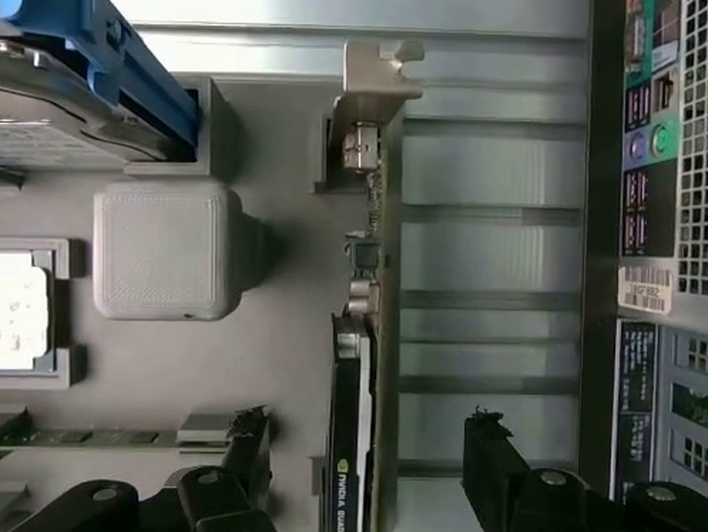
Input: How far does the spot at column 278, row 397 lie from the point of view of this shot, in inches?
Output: Around 10.1 in.
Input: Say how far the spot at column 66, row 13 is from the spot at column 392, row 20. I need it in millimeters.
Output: Around 185 mm.
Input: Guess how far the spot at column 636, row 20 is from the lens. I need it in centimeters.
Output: Around 23.3 cm.
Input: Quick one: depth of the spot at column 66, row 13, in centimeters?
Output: Around 10.0 cm.
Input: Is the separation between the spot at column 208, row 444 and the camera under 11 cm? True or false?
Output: False.
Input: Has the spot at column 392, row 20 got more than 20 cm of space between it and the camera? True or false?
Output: True.
